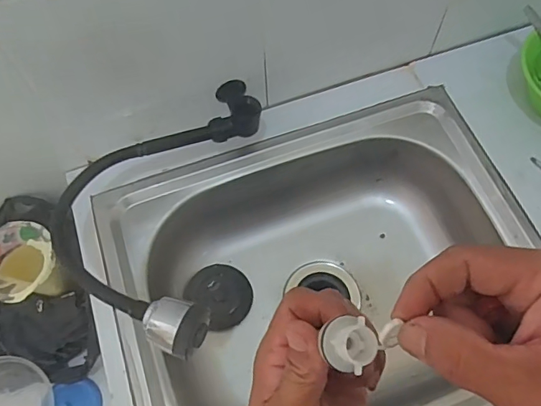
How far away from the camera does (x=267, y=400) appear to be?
10.40 inches

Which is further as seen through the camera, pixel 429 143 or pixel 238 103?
pixel 429 143

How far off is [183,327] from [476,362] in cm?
28.1

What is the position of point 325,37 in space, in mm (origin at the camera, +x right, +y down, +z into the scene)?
(76, -229, 655)

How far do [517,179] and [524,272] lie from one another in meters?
0.45

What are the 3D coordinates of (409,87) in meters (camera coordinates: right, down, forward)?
(0.197, -0.163, 0.670)

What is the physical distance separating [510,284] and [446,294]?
1.07 inches

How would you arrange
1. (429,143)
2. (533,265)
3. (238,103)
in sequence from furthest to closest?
(429,143), (238,103), (533,265)

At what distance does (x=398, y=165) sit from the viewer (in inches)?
26.46

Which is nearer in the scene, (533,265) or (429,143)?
(533,265)

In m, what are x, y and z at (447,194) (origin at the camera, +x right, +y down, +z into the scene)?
(0.241, -0.011, 0.646)

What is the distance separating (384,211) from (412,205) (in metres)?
0.04

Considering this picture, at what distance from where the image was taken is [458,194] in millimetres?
635

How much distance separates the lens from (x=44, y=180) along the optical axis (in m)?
0.78

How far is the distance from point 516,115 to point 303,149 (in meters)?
0.29

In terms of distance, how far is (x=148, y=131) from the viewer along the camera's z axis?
0.61 m

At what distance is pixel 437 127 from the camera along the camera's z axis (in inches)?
25.10

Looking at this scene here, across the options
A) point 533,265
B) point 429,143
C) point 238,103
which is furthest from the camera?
point 429,143

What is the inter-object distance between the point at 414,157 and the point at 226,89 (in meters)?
0.27

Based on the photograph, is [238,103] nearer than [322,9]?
Yes

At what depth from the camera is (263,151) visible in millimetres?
660

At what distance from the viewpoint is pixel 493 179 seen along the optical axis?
601 mm

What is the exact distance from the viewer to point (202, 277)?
664mm
